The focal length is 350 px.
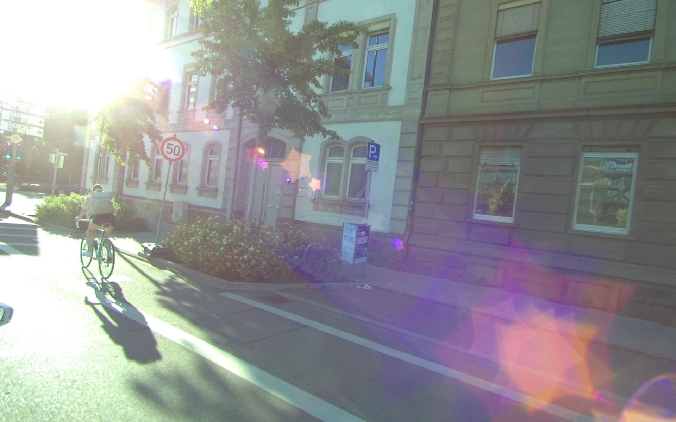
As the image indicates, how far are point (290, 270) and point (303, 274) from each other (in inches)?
17.9

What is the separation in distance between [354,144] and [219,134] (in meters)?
7.30

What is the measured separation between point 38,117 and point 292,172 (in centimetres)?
1694

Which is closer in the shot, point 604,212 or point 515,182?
point 604,212

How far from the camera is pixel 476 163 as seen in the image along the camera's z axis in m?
9.38

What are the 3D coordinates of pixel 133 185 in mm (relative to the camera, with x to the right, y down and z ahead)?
(-11797, -1947, 19952)

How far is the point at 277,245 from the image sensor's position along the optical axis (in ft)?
23.7

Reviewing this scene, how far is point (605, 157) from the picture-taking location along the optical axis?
7.99m

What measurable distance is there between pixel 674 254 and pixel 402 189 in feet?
20.3

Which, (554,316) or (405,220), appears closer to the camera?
(554,316)

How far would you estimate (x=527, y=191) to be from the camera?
8601 mm

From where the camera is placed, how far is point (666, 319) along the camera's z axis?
6.96 meters

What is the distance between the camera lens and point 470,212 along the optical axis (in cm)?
939

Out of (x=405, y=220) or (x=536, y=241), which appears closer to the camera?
(x=536, y=241)

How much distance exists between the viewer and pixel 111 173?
21159 millimetres

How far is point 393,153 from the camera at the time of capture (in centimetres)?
1086

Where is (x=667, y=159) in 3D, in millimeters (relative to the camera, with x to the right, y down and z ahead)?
(6795, -1228, 7212)

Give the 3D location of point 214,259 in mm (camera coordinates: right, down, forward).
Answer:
(-2564, 768, 7134)

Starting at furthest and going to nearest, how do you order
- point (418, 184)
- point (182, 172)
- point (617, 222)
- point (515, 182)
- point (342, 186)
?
point (182, 172) → point (342, 186) → point (418, 184) → point (515, 182) → point (617, 222)

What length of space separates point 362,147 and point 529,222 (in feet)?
18.3

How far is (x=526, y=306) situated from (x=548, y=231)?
207 centimetres

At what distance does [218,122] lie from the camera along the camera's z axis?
15.8 meters

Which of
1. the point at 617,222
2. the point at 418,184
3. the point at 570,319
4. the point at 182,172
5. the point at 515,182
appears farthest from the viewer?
the point at 182,172
